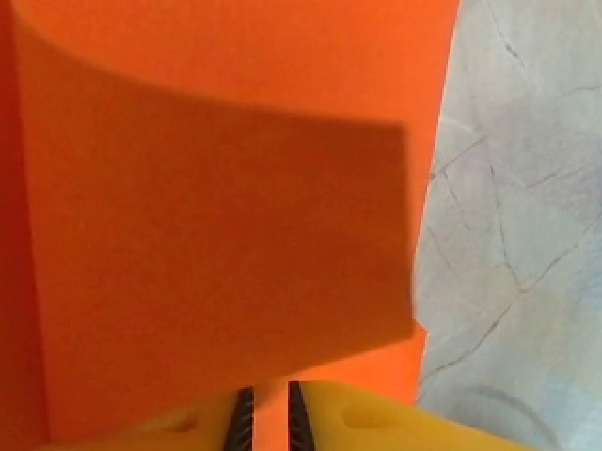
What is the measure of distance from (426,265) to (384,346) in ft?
0.048

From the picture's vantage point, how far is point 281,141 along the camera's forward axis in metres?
0.077

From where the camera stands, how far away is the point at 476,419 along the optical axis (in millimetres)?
167

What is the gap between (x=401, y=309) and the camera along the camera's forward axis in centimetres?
11.2

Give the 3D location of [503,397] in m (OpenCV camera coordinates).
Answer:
(0.045, 0.038, 0.174)

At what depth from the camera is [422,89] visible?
3.70 inches

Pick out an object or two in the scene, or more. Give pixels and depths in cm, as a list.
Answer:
- paper (215, 173): 7.2 cm

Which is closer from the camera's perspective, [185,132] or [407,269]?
[185,132]

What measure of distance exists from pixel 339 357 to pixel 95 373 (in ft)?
0.132

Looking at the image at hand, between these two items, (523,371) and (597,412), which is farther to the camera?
(597,412)

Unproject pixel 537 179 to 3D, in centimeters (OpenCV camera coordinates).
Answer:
(4.3, -0.9, 13.8)

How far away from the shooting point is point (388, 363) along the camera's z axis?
11.7cm

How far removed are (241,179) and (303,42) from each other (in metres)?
0.015

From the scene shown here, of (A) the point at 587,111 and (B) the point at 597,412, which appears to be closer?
(A) the point at 587,111

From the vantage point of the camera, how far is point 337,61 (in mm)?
79

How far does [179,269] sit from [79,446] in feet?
0.065

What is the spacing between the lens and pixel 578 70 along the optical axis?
13.2 centimetres

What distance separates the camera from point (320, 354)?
99mm
